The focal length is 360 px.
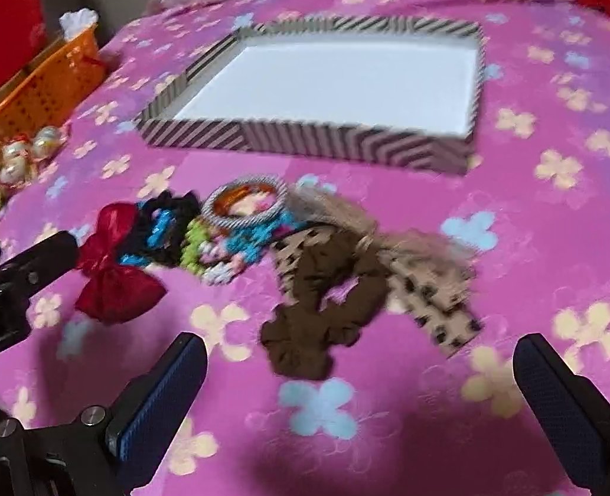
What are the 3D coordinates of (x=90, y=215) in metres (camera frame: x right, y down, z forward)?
(-0.223, -0.030, 0.328)

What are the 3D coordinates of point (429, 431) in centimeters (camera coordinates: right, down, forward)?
(5.8, 9.0, 15.4)

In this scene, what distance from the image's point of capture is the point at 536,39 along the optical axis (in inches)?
13.81

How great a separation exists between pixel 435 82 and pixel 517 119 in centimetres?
9.4

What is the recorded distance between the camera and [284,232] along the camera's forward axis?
23.8 centimetres

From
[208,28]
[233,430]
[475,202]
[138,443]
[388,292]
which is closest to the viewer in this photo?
[138,443]

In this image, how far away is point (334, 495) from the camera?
14.6 cm

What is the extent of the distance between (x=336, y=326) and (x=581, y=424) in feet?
0.44

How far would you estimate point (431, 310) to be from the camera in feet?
0.58

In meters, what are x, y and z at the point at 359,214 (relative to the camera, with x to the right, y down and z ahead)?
(0.031, -0.019, 0.203)

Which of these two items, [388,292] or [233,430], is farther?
[388,292]

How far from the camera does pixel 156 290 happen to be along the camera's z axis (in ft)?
0.78

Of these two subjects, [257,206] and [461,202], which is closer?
[461,202]

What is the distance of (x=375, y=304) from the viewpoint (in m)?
0.19

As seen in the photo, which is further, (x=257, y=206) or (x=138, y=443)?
(x=257, y=206)

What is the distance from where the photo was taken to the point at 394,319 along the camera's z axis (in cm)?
19.3

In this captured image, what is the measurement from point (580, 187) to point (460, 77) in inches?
6.93

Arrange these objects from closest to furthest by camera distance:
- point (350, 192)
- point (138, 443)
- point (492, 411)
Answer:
1. point (138, 443)
2. point (492, 411)
3. point (350, 192)

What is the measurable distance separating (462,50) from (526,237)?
27.2 centimetres

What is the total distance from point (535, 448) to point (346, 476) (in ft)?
0.31

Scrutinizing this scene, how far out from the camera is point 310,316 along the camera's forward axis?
186 mm

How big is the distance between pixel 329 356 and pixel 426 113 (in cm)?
22.5

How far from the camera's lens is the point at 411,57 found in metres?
0.35
